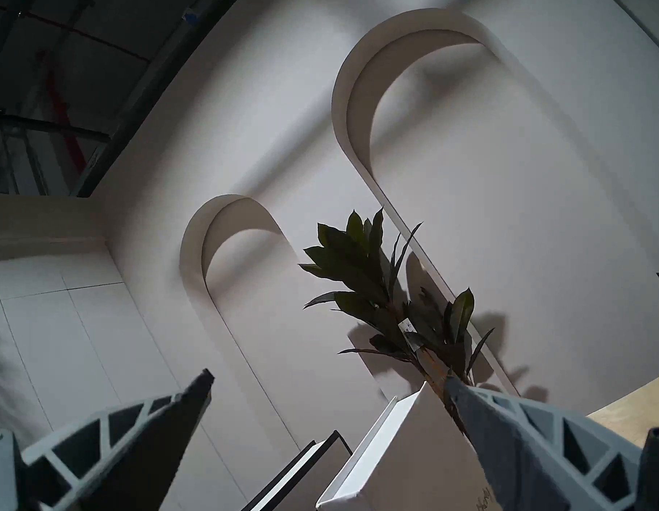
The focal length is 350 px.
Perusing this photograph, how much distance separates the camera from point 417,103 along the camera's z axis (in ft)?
5.546

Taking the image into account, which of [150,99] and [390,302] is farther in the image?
[150,99]

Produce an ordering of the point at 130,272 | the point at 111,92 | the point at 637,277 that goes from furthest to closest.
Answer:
the point at 111,92, the point at 130,272, the point at 637,277

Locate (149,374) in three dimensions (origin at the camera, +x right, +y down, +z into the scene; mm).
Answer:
(-1114, 716, 2053)

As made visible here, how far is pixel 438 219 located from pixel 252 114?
110.2 cm

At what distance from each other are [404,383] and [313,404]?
2.200ft

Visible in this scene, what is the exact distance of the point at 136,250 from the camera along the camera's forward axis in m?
2.295

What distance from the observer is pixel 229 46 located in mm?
1932

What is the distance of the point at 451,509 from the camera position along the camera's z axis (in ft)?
0.751

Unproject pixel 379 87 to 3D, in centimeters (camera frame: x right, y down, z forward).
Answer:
(24.7, -84.7, 177.4)

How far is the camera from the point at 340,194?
167.0 cm

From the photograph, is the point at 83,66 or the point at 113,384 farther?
the point at 83,66

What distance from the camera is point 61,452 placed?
62 mm

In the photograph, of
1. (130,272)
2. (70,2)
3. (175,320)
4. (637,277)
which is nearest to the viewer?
(637,277)

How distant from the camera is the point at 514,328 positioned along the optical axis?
5.008ft

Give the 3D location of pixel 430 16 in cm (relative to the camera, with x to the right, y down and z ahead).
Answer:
(45.0, -108.6, 153.5)

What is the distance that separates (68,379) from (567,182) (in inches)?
101.66

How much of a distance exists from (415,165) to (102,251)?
82.88 inches

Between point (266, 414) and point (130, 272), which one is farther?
point (130, 272)

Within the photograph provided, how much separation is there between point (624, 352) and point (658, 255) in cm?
43.9

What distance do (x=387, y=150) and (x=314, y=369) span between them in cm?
124.6

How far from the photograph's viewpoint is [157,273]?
7.274 ft

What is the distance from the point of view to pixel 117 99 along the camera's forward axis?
3877 mm
